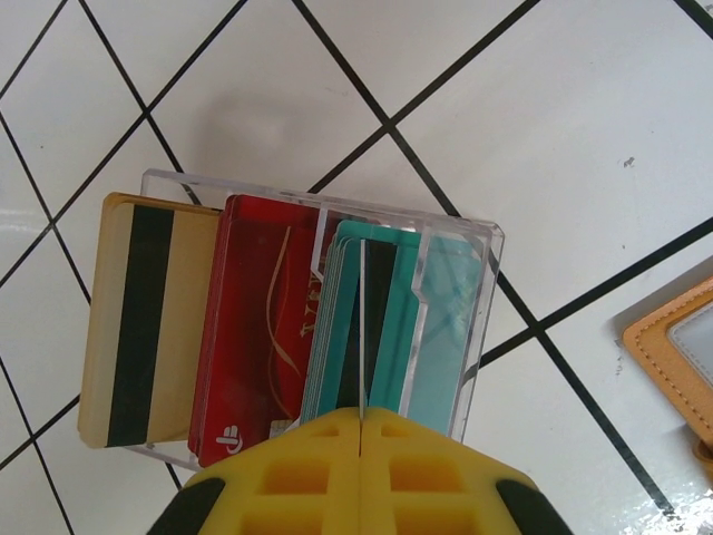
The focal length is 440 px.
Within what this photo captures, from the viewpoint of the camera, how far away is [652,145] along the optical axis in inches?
5.78

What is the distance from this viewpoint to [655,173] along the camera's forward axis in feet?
0.48

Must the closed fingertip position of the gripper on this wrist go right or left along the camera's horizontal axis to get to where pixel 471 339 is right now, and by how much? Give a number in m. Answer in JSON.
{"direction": "right", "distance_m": 0.044}

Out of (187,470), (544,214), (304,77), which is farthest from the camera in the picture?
(187,470)

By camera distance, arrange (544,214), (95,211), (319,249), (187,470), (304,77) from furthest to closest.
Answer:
(95,211), (187,470), (304,77), (544,214), (319,249)

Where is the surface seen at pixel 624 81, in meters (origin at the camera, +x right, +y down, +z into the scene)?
(0.093, -0.064, 0.149)

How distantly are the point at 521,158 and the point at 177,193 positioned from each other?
16.9 centimetres

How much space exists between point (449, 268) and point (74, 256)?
23.5 cm

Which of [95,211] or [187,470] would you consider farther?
[95,211]

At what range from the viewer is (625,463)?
15.2 cm

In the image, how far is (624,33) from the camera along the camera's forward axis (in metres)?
0.15

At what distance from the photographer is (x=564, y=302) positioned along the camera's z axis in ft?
0.52

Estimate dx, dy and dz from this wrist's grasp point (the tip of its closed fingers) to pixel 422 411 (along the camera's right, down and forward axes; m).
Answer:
(0.021, 0.012, 0.050)

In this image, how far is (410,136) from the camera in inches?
7.08

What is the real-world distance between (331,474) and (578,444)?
0.13 m

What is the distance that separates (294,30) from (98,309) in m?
0.15

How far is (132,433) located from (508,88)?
0.19 meters

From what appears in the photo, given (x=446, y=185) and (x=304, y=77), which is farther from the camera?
(x=304, y=77)

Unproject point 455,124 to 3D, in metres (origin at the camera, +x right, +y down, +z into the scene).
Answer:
(0.040, -0.057, 0.172)

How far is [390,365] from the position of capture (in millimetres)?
138

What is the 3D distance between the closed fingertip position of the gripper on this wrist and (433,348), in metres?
0.05

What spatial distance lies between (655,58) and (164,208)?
173 millimetres

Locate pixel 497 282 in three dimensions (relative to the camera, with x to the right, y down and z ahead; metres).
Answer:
(0.054, 0.005, 0.167)

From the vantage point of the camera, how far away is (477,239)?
158 mm

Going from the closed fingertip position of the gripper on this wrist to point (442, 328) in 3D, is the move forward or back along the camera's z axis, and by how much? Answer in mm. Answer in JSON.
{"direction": "forward", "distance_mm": 46}

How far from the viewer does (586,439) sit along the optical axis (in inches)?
6.15
